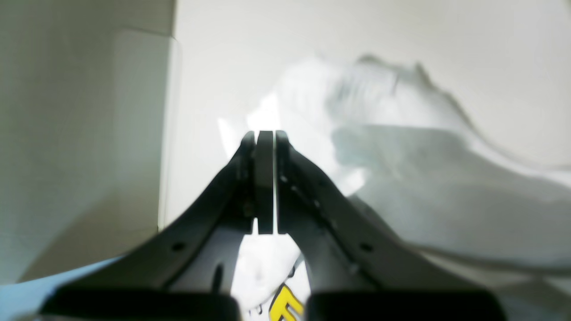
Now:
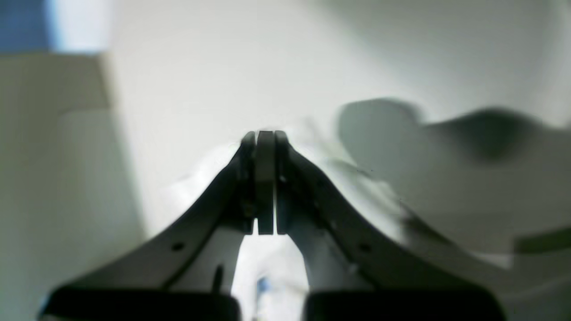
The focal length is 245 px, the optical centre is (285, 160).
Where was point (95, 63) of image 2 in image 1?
out of view
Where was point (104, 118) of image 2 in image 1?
[162, 42]
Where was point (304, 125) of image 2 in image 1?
[470, 49]
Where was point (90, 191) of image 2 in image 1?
[131, 114]
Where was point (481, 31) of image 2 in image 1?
out of view
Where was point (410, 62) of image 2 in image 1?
out of view
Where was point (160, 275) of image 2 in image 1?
on the gripper
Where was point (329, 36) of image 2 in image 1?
out of view
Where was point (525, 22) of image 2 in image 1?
out of view
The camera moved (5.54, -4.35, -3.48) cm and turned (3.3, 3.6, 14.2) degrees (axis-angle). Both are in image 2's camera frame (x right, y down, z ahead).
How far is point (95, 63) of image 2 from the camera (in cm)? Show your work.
Match in image 1: out of view, so can't triangulate
Estimated depth ≈ 44.5 cm
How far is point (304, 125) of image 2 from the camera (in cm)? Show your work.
Match in image 1: (470, 49)
Lens distortion: small
Without the rotation = (470, 49) rotated by (-3.3, -3.6, -14.2) degrees = (414, 32)
Disparity in x = 414 - 304 = 110 px
Pixels from centre = 414 - 285 = 129 px
Depth = (focal length × move right - pixels from centre × move ahead) / disparity = (245 × 5.54 - 129 × (-3.48)) / 110 = (1357.3 - (-448.92)) / 110 = 1806.22 / 110 = 16.4 cm
